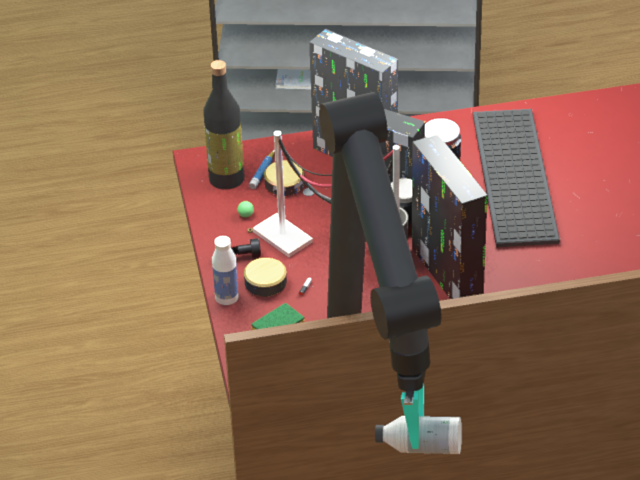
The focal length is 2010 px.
0.05 m of clearance, enough for the bottle near x=223, y=133? Answer yes or no.
no
For this image, determine the depth of the bolt near x=248, y=248. In m, please. No need to be exact. Digits only.
4.1
i need the depth for the bottle near x=223, y=133
In m, please. No need to be exact. Digits only.
4.2
